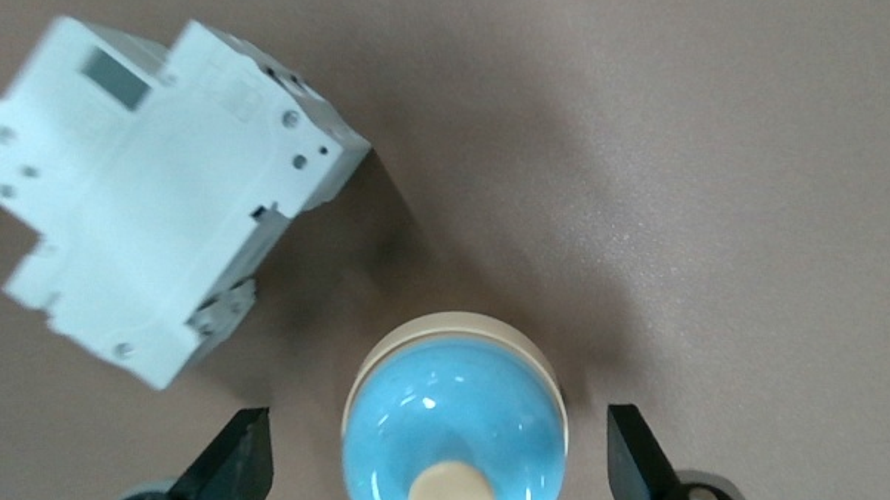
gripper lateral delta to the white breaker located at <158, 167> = left: 6.0 cm
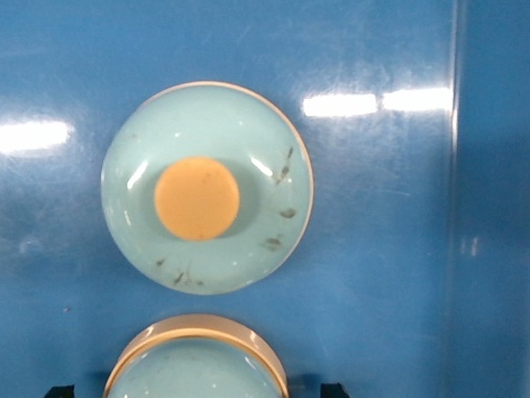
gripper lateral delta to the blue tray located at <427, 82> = right: 7.4 cm
